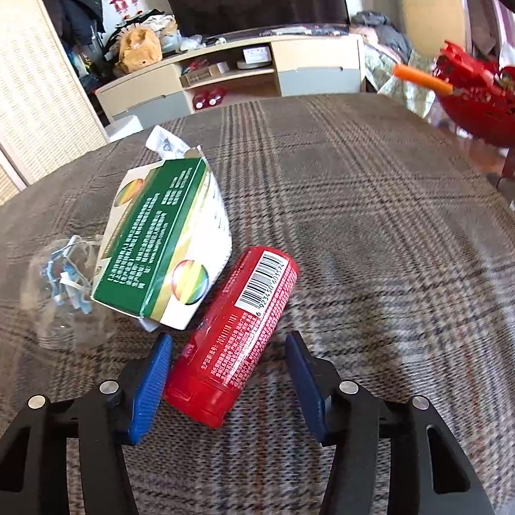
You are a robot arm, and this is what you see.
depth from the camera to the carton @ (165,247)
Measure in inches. Roughly 4.3 in.
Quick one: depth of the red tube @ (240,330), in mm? Roughly 110 mm.
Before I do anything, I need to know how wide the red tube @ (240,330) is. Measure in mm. Roughly 32 mm.
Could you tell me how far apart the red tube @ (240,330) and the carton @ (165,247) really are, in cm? Roughly 4.8 cm.
